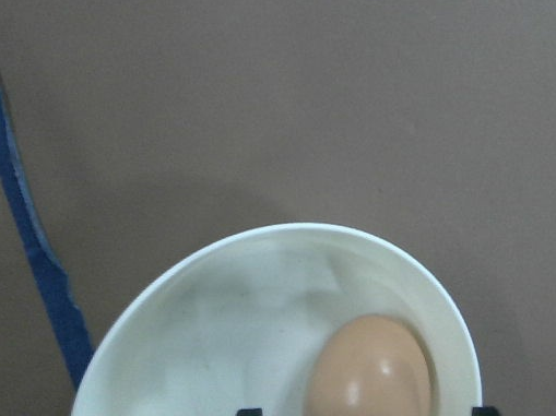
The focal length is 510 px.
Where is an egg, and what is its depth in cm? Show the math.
Pixel: (370, 369)
Edge pixels: (315, 365), (427, 365)
Size in pixels = 427 - 315 = 112 px
True size: about 4.0 cm
Depth = focal length * true size / size in pixels = 510 * 4.0 / 112 = 18.2 cm
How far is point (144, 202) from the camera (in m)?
0.180
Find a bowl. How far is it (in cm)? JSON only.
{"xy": [225, 336], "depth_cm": 18.6}
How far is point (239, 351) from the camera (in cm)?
18.7
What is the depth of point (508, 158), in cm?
22.0
